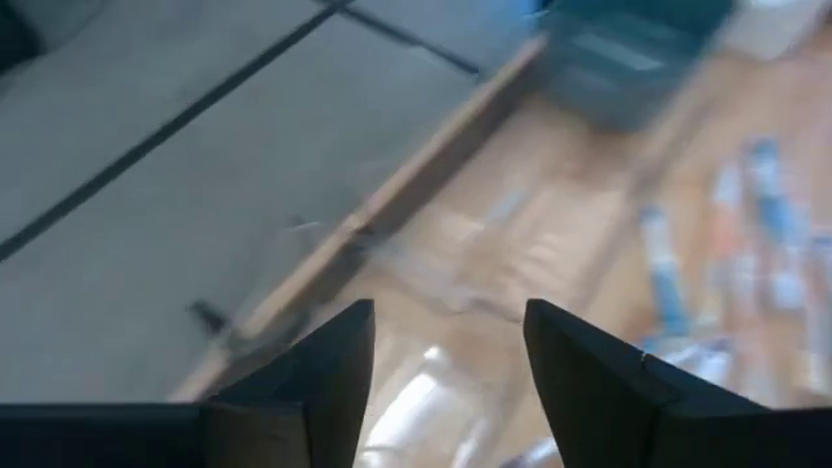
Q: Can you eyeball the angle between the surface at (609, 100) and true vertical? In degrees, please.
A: 12 degrees
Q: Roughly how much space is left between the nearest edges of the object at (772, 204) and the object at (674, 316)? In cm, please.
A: 8.3 cm
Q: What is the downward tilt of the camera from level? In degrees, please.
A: 60 degrees
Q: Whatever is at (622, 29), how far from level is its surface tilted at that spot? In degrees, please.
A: 7 degrees
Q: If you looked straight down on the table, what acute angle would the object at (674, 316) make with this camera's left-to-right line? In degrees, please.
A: 84 degrees
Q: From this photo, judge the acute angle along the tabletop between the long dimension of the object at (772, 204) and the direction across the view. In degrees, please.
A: 75 degrees
